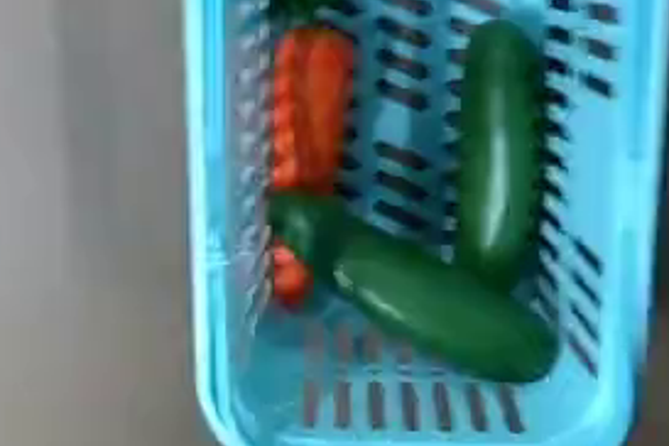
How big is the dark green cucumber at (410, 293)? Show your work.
Physical span: about 16.5 cm
Edge pixels: (270, 216), (549, 369)
Apparent span = sqrt((549 - 270)^2 + (369 - 216)^2) = 318 px
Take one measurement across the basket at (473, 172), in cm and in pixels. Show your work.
Physical span: about 20.0 cm
Edge pixels: (189, 172), (657, 172)
Apparent span = 657 - 189 = 468 px
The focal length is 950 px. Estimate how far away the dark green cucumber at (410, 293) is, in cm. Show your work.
Depth = focal length * physical span / apparent span = 950 * 16.5 / 318 = 49.3 cm
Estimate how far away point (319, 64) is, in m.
0.509
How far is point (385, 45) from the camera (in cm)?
54.7
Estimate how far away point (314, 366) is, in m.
0.515
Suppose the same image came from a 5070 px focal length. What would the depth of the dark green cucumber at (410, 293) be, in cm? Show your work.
Depth = focal length * physical span / apparent span = 5070 * 16.5 / 318 = 263.1 cm
